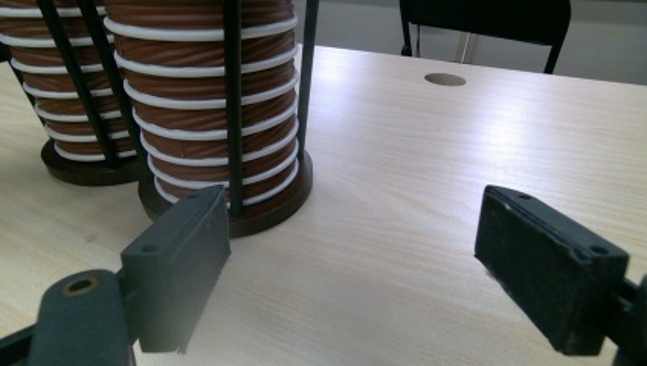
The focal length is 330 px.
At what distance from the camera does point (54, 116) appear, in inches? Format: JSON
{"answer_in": 7.9}
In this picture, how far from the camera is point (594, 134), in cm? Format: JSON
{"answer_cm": 29.4}
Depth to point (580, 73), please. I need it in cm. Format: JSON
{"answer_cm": 130.9}
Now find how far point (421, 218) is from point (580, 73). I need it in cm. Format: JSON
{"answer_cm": 154.1}
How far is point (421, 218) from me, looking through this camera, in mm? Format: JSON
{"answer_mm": 198}
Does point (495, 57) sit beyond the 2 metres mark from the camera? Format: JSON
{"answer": false}
